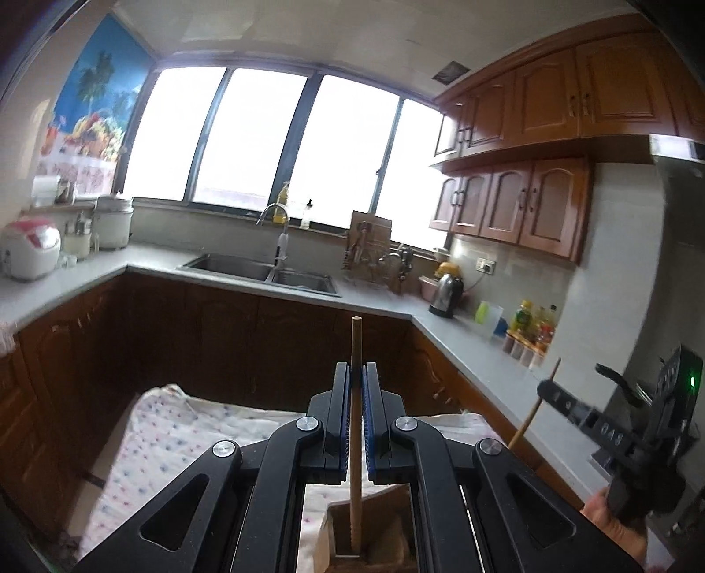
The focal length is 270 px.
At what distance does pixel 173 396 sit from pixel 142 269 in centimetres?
81.3

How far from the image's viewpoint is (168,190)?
147.1 cm

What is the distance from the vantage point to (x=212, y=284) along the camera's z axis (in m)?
0.974

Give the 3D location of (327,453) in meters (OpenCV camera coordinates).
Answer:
(-0.008, 0.045, 0.072)

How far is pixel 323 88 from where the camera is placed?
1.400 m

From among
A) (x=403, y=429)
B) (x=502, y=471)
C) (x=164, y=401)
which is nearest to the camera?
(x=502, y=471)

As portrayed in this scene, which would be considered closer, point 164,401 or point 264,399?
point 164,401

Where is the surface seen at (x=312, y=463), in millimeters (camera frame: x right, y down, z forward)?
(-12, 47, 68)

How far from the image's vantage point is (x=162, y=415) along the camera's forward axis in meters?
0.362

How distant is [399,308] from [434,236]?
817mm

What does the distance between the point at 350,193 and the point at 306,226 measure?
34.4cm

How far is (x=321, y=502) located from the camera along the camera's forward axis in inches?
12.17

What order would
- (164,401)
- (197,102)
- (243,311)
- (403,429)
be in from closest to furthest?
(403,429)
(164,401)
(243,311)
(197,102)

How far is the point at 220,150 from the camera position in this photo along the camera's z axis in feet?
4.794

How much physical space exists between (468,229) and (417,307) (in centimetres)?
54.0

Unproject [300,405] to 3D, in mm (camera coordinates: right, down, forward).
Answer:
(-237, 467, 1136)

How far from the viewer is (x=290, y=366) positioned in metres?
1.093

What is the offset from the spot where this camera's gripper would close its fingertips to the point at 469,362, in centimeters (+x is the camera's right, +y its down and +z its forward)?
(37.3, 16.8, 68.5)

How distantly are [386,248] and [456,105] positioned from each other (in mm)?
1103

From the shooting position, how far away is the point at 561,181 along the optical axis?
31.81 inches

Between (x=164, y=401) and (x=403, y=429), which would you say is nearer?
(x=403, y=429)

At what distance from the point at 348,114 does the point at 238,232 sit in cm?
101.9

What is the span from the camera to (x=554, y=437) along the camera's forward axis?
1.512 feet

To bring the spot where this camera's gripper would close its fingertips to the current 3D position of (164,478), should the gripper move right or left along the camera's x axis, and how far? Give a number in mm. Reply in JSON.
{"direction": "left", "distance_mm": 268}

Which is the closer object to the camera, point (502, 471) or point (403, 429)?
point (502, 471)

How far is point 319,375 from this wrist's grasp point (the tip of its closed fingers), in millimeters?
1028

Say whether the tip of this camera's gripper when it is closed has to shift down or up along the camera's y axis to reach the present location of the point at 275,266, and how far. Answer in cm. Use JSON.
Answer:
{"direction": "up", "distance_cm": 21.9}
